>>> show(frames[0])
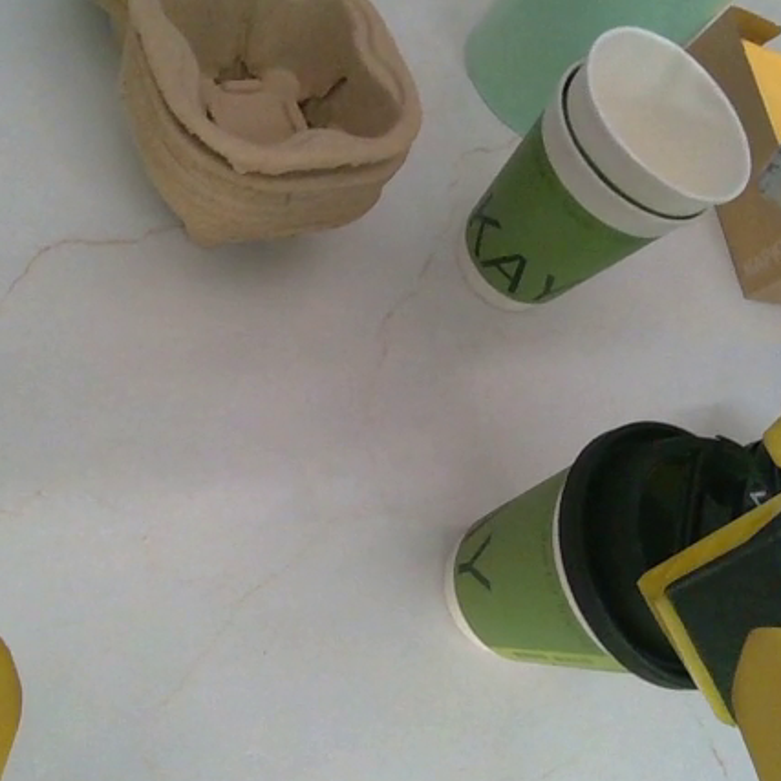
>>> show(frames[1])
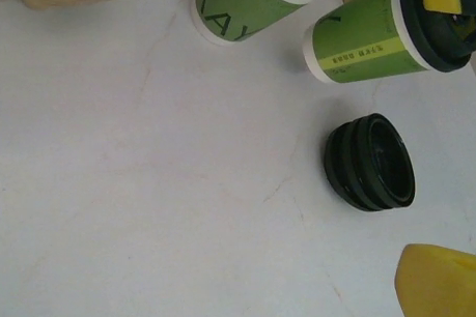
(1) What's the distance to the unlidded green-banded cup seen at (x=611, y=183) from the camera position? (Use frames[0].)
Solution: Looks like 29.2 centimetres.
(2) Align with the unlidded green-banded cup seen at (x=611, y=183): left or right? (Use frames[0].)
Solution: Right, that's it.
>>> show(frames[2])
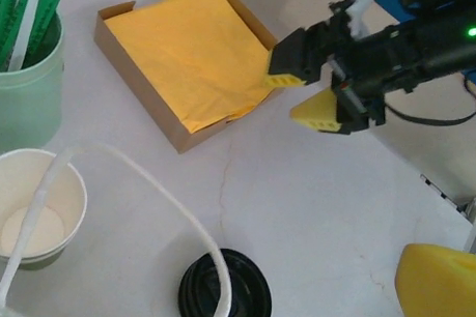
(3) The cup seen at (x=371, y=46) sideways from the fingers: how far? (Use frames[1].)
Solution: Something like 14.0 centimetres right.
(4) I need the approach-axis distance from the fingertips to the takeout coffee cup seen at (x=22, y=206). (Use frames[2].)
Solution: Roughly 25.5 centimetres.
